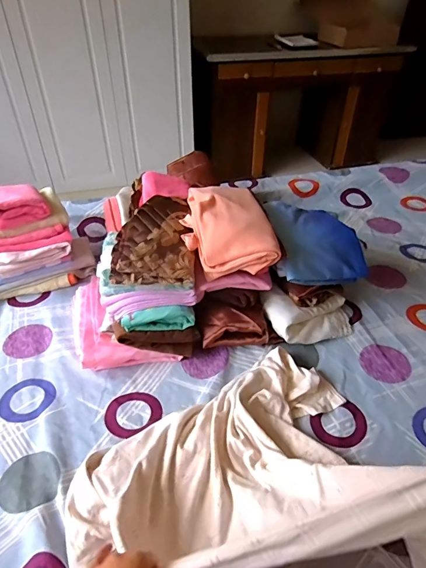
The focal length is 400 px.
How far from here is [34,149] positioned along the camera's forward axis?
170.8 centimetres

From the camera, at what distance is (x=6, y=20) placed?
1418mm

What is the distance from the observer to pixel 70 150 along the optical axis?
1744mm

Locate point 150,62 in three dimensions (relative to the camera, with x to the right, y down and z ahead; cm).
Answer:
(-25.7, -90.8, 162.7)

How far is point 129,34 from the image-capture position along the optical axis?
1.55 m

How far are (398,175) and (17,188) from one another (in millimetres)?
1087

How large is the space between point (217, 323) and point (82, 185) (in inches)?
53.42

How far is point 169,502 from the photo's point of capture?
55.5 centimetres

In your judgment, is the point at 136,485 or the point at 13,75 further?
the point at 13,75

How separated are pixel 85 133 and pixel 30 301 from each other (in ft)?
3.55

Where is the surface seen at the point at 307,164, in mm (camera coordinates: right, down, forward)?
(590, -746, 2468)

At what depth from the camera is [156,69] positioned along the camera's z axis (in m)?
1.64

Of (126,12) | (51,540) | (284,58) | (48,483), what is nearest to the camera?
(51,540)

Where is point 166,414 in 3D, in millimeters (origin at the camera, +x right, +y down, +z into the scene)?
(-79, 222, 673)

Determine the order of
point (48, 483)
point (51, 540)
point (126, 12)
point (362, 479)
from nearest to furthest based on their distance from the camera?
point (362, 479) → point (51, 540) → point (48, 483) → point (126, 12)

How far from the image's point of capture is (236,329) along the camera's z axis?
73.3 centimetres

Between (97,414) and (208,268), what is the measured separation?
313 mm

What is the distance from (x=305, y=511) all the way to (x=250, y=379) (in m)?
0.23

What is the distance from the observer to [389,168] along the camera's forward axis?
1.25 m

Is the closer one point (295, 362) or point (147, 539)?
point (147, 539)

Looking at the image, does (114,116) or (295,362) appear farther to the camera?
(114,116)

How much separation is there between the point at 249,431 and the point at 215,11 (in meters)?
2.20

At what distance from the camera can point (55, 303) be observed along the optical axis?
88.0 centimetres
